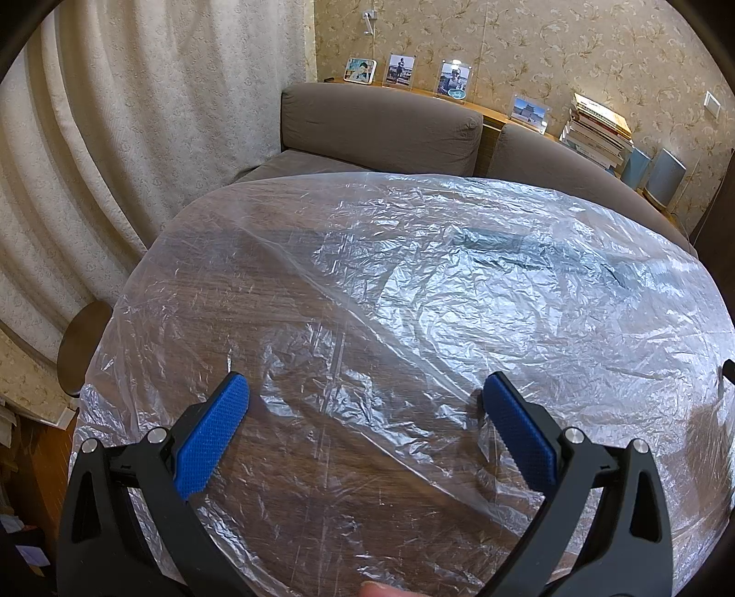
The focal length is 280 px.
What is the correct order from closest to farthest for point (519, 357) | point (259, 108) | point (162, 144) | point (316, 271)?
point (519, 357) < point (316, 271) < point (162, 144) < point (259, 108)

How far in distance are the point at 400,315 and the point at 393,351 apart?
1.8 cm

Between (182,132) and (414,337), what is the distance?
1.160 meters

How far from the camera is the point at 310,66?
3.558 feet

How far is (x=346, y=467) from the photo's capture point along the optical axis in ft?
0.288

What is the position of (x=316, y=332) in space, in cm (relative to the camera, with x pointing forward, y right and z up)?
(11.9, -2.0, -1.4)

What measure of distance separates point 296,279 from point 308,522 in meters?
0.108

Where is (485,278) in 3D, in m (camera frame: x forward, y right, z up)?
(0.139, 0.064, 0.011)

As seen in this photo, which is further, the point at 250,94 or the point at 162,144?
the point at 250,94

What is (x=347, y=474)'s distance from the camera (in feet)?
0.283

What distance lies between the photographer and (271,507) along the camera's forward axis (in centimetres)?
7.7

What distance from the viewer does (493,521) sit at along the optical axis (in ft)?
0.238

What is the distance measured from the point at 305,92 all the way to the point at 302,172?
41.3 cm

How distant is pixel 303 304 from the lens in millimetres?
128

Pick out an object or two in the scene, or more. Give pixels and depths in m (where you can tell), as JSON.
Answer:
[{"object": "wooden table", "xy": [285, 464], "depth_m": 0.087}, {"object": "thin clear plastic sheet", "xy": [414, 285]}]

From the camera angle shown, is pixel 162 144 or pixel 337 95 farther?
pixel 337 95

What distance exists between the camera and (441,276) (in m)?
0.139

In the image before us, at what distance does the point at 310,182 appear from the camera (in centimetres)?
19.0
